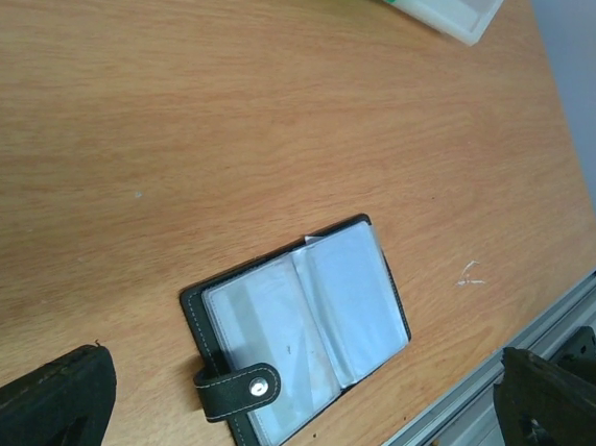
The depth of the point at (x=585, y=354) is 18 inches.
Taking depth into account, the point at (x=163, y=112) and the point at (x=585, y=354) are 20 inches apart.
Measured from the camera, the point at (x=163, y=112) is 9 inches away.
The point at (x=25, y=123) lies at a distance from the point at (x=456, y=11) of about 15 inches.
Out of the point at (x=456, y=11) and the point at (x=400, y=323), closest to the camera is the point at (x=400, y=323).
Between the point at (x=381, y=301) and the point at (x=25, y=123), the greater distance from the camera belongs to the point at (x=381, y=301).
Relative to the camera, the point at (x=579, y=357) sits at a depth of 17 inches.
